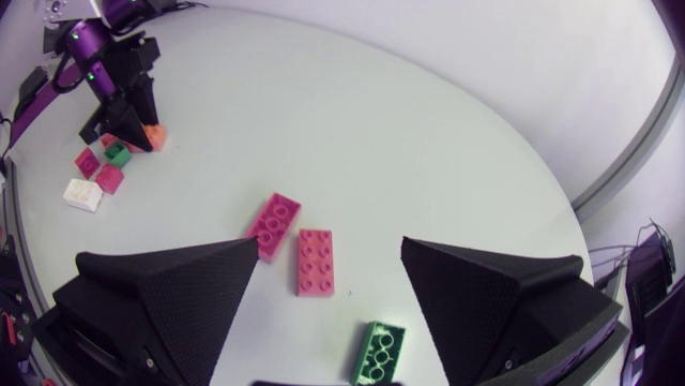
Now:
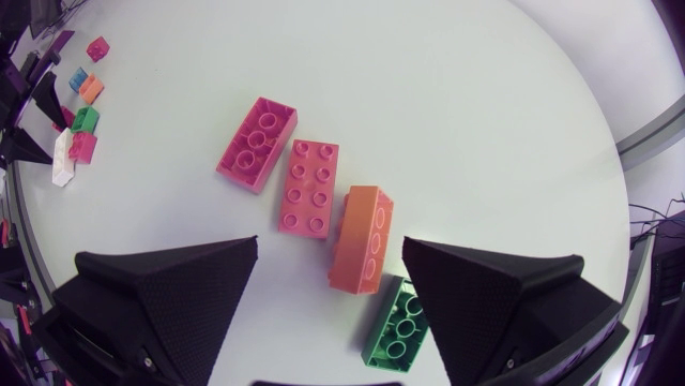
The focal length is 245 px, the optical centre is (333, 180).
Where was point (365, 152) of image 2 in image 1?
[349, 238]
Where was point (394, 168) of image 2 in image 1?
[369, 250]
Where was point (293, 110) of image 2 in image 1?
[299, 205]
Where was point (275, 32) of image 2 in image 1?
[282, 136]
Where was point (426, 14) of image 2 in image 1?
[399, 124]
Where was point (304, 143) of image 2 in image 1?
[307, 231]
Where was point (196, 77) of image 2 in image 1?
[218, 164]
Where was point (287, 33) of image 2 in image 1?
[291, 139]
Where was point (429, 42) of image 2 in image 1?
[399, 150]
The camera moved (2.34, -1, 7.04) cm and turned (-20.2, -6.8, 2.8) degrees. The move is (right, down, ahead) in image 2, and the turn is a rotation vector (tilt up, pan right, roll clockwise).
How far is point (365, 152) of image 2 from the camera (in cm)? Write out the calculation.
Same point in image 1: (349, 238)
Lens distortion: small
With the camera's turn undone = (349, 238) rotated by (20.2, 6.8, -2.8) degrees = (379, 149)
Disparity in x = 379 - 365 = 14 px
Pixels from centre = 379 - 333 = 46 px
Depth = (focal length × move right - pixels from centre × move ahead) / disparity = (245 × 2.34 - 46 × 7.04) / 14 = (573.3 - 323.84) / 14 = 249.46 / 14 = 17.8 cm
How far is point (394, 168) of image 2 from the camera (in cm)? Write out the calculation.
Same point in image 1: (369, 250)
Lens distortion: small
With the camera's turn undone = (369, 250) rotated by (20.2, 6.8, -2.8) degrees = (399, 160)
Disparity in y = 160 - 168 = -8 px, too small to triangulate
Depth by eye ≈ 18.2 cm
